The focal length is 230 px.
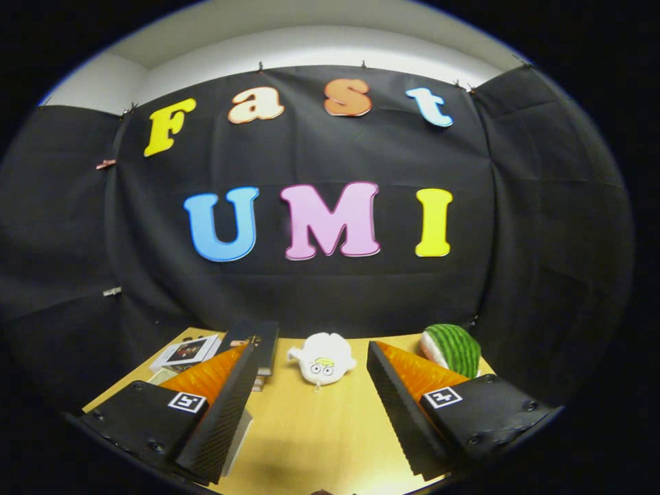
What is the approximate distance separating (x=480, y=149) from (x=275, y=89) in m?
0.99

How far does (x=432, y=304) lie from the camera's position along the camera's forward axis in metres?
0.90

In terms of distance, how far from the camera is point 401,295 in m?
0.89

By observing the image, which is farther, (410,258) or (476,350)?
(410,258)

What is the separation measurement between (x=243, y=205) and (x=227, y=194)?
9.1 cm

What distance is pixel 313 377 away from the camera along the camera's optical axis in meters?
0.50

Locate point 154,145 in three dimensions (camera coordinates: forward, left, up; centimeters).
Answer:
(74.1, 84.5, 59.8)

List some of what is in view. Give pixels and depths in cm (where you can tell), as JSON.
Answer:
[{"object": "watermelon-patterned plush", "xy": [453, 348], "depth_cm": 44.6}, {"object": "dark book", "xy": [260, 338], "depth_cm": 61.3}, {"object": "white plush toy", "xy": [322, 357], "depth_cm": 53.9}, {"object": "light wooden table", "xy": [314, 433]}, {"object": "white booklet", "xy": [188, 352], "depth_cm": 51.9}]

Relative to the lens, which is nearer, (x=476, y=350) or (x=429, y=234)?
(x=476, y=350)

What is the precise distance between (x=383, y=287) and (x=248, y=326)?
54.8cm

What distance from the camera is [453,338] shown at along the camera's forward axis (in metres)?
0.48

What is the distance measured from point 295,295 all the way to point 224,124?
90.6 centimetres

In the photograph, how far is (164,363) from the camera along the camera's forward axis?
18.54 inches

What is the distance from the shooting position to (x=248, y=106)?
2.456 feet

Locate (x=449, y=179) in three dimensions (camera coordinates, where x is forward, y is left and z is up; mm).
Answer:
(825, -510, 332)

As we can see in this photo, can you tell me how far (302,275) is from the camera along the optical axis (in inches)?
34.31

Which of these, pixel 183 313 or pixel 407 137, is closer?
pixel 407 137

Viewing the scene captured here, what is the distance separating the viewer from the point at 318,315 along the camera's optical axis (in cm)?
89.5
